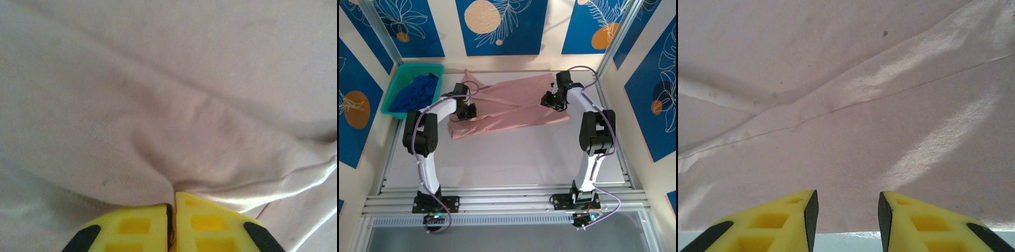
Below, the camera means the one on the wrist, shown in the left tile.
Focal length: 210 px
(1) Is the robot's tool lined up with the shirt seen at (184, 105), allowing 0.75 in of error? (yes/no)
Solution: No
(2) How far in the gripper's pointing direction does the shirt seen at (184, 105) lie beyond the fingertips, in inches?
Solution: About 1.3 in
